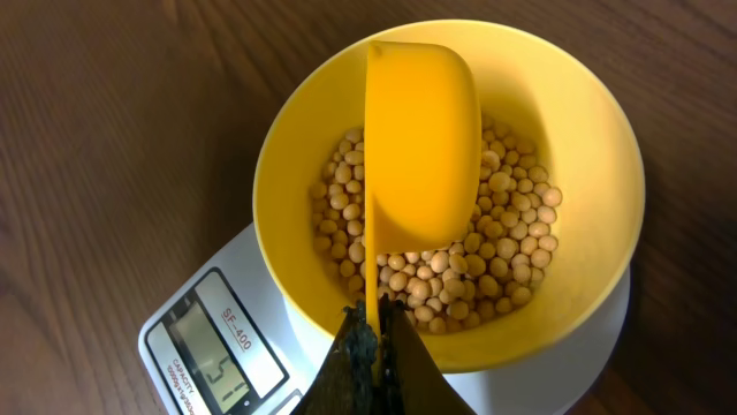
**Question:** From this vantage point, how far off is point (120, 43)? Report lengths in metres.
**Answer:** 0.298 metres

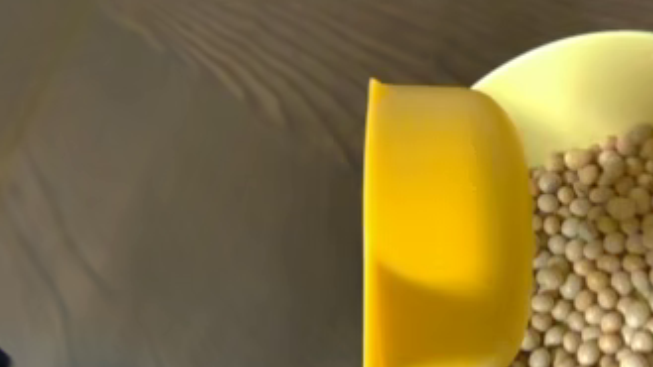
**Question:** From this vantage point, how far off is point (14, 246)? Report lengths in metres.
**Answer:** 0.697 metres

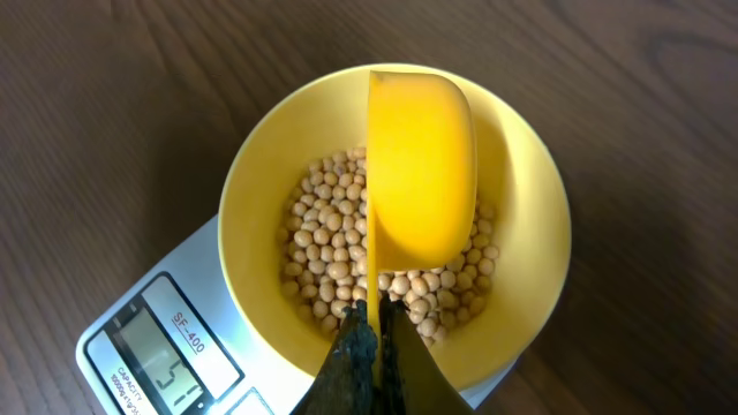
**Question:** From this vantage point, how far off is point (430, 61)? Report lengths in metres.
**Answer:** 0.249 metres

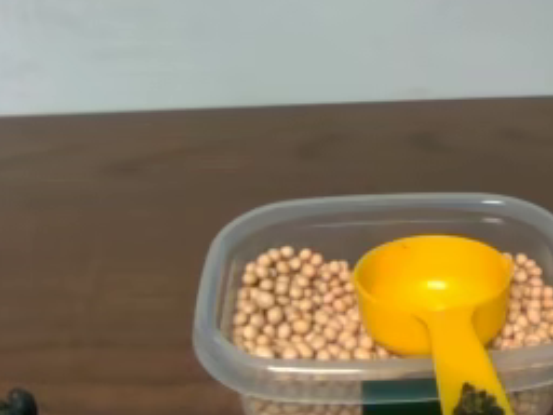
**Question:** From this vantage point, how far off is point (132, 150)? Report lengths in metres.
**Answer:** 0.567 metres

